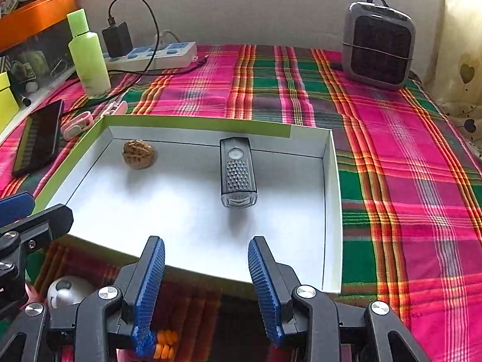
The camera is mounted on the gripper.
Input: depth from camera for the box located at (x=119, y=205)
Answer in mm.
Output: Depth: 222 mm.
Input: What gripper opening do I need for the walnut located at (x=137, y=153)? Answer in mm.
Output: Somewhere near 32 mm.
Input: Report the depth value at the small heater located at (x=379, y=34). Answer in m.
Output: Its depth is about 0.26 m.
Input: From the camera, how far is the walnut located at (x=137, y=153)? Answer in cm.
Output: It's roughly 23 cm from the lens.
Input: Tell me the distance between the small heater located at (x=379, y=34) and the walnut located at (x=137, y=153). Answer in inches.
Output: 14 in
